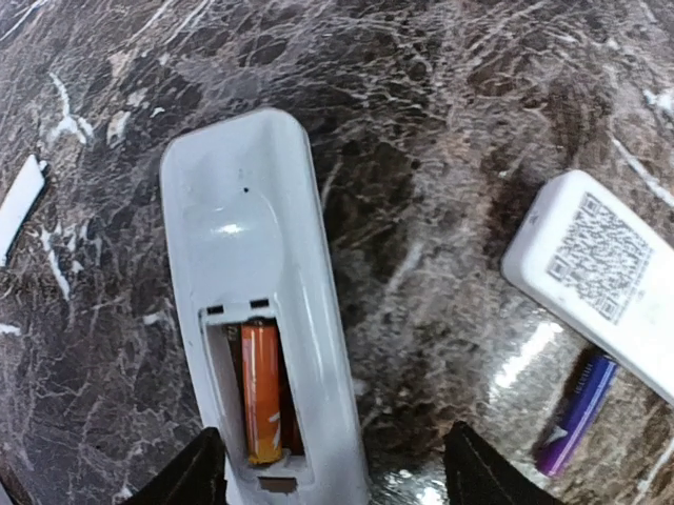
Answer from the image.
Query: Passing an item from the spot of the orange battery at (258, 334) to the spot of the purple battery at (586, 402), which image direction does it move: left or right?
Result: right
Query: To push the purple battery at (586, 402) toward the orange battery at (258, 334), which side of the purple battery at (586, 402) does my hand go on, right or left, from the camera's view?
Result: right
